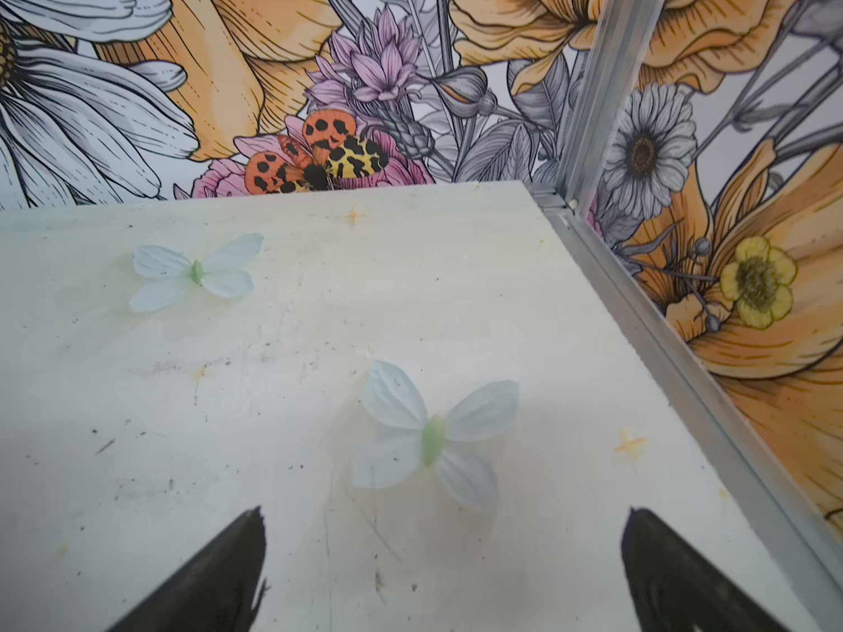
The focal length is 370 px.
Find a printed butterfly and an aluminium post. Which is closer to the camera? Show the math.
Printed butterfly: pixel (434, 437), depth ≈ 22.9 cm
Aluminium post: pixel (598, 79), depth ≈ 39.6 cm
Depths: 22.9 < 39.6
Closer: printed butterfly
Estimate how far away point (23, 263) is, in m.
0.310
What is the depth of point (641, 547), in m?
0.083
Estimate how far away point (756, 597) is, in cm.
18.7
